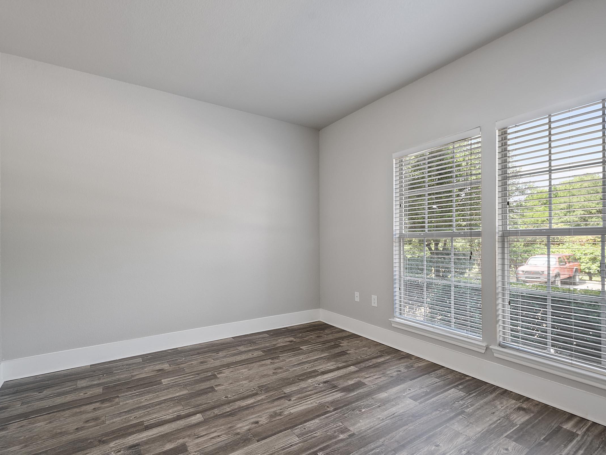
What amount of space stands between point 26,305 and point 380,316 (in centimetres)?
332

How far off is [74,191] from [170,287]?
127cm

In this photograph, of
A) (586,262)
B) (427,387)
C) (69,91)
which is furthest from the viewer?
(69,91)

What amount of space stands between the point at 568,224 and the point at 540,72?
3.53 ft

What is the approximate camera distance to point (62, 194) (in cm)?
295

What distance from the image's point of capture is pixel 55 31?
2426 mm

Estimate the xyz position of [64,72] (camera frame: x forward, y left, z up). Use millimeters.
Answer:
(2951, 2169, 1410)

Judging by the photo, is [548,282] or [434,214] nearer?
[548,282]

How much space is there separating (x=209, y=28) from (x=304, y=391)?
2800mm

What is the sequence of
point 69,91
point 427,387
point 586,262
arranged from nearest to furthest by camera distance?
point 586,262
point 427,387
point 69,91

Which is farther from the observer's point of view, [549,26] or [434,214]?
[434,214]

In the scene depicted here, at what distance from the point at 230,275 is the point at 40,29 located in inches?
106

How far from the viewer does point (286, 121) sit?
168 inches

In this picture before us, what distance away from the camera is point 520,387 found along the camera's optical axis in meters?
2.29

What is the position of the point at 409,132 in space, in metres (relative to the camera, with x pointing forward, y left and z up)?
(3.22, -1.07, 0.96)

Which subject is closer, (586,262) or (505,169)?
(586,262)

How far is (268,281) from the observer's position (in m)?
4.11

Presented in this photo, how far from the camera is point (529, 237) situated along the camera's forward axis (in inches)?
90.7

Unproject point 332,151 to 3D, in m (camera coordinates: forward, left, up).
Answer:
(4.33, -0.41, 1.03)

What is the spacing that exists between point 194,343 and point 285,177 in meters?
2.29

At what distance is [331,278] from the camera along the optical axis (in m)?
4.33

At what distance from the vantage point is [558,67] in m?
2.12

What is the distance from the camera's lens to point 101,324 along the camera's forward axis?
307 cm
